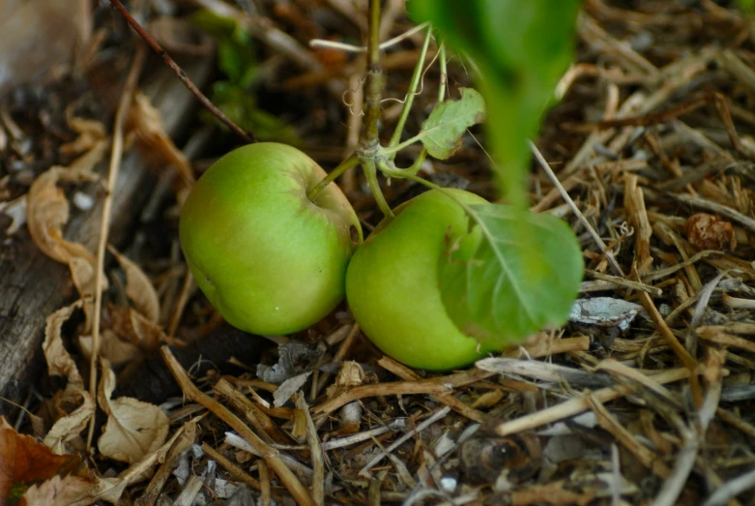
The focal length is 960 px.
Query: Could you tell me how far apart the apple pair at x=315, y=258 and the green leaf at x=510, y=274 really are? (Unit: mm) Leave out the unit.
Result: 73
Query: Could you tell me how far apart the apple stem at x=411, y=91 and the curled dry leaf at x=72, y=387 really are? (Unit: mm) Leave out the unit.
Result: 173
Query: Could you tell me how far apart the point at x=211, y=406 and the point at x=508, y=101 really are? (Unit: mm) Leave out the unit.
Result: 185
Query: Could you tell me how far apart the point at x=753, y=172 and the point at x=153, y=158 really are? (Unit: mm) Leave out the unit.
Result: 266
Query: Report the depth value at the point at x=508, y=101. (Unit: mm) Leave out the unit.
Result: 220
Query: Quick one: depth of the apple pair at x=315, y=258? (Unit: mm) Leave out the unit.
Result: 337
